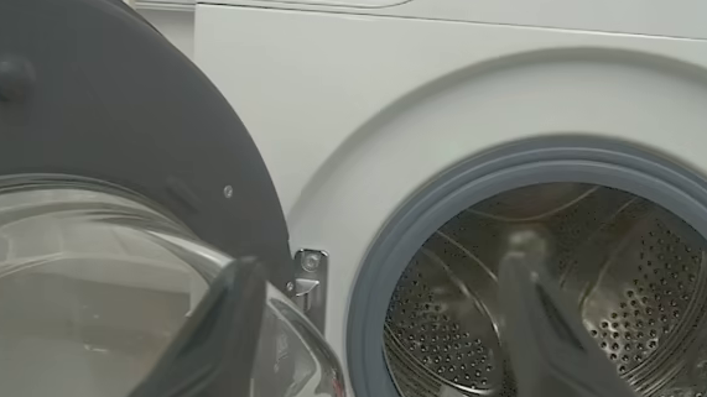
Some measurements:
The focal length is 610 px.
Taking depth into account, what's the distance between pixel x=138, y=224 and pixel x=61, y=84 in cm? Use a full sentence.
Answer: In the real scene, pixel x=138, y=224 and pixel x=61, y=84 are separated by 6.3 cm, point to point.
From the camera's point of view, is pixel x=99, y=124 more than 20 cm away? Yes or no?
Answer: yes
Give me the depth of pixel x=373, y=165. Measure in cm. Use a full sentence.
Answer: The distance between the lens and pixel x=373, y=165 is 46.4 cm.
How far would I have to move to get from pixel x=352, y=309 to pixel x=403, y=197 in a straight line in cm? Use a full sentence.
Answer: Pixel x=352, y=309 and pixel x=403, y=197 sit about 10.3 cm from each other.
